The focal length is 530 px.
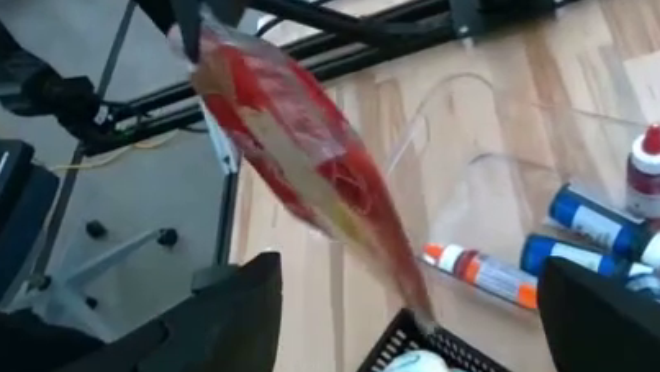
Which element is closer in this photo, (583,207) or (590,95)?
(583,207)

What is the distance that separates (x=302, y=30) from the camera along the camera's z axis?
76.5 centimetres

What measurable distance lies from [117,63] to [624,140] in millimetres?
2758

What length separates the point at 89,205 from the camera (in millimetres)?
2220

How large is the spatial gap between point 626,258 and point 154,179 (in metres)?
1.957

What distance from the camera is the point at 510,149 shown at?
528 mm

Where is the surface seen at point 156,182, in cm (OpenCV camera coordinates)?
(-67.2, -1.3, 211.4)

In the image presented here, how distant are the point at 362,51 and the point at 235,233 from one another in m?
0.276

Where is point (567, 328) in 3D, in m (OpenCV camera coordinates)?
(0.041, 0.025, 0.090)

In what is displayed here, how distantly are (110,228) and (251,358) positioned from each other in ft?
7.078

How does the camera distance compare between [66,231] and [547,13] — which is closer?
[547,13]

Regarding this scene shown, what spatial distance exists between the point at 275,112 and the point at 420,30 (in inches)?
21.06

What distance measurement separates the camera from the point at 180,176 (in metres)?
2.069

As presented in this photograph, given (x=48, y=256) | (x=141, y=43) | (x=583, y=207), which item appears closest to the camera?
(x=583, y=207)

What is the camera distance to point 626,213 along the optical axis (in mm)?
406

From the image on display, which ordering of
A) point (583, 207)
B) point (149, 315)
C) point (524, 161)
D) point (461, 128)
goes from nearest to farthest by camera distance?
point (583, 207) < point (524, 161) < point (461, 128) < point (149, 315)

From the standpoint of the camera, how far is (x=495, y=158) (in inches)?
20.90

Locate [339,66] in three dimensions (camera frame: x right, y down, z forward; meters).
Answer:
(0.014, -0.154, 0.686)

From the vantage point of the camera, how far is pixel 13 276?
1418 mm

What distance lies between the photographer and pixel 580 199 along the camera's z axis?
16.77 inches

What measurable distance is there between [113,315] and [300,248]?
1485 millimetres

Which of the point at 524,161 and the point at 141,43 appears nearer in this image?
the point at 524,161

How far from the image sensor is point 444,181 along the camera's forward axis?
543mm
